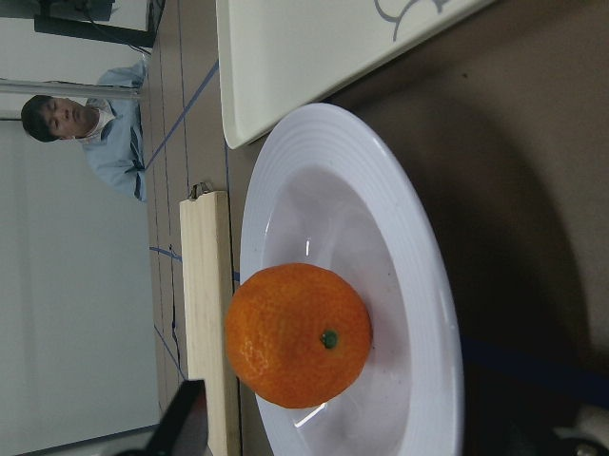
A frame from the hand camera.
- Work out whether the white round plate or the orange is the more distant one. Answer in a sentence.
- The white round plate is deeper.
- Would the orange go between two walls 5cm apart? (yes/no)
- no
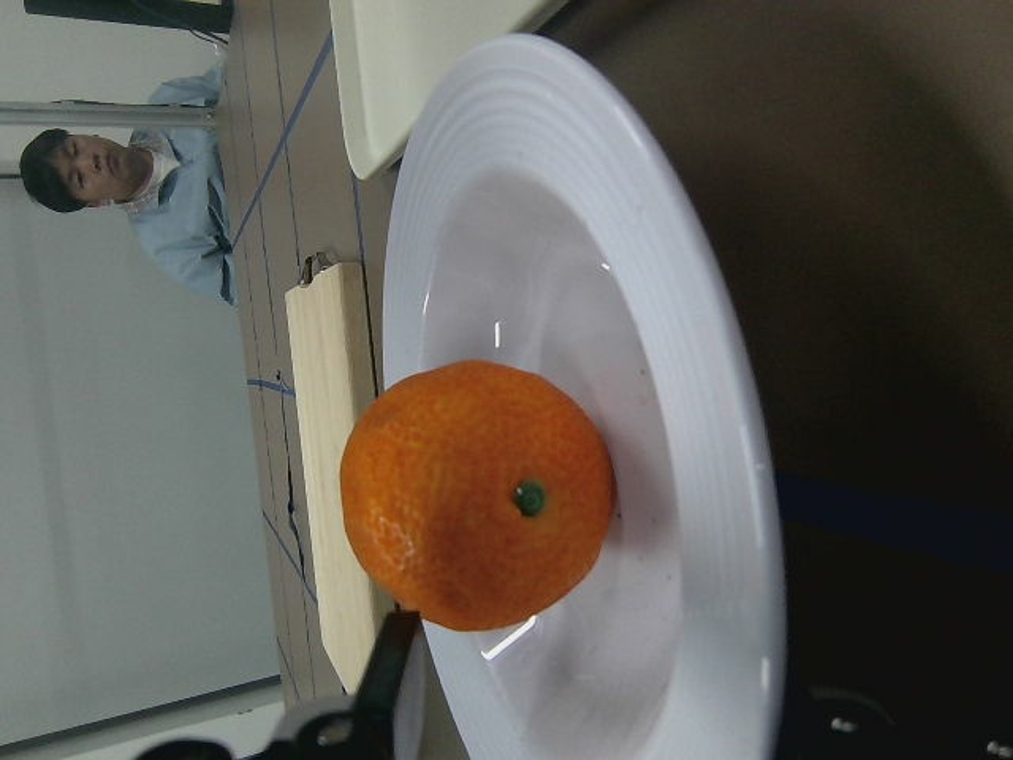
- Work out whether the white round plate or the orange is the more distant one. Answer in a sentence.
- The white round plate is deeper.
